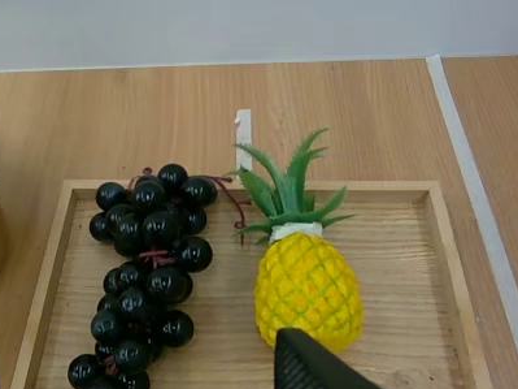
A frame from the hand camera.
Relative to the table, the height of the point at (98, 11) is 59 mm.
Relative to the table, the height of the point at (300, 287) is 66 mm.
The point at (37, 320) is 24 mm above the table.
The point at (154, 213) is 68 mm above the table.
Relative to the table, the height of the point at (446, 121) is 0 mm.
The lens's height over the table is 304 mm.
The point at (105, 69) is 0 mm above the table.
